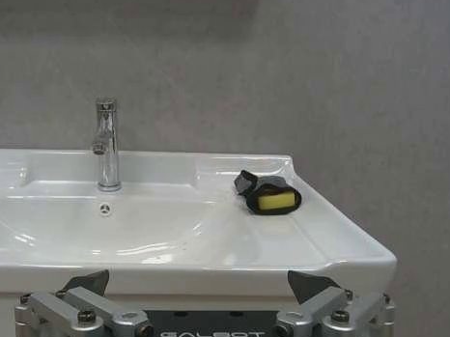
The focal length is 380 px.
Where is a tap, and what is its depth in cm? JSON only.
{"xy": [98, 147], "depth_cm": 67.2}
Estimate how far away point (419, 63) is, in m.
0.817
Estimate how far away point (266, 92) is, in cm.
82.9
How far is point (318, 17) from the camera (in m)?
0.786
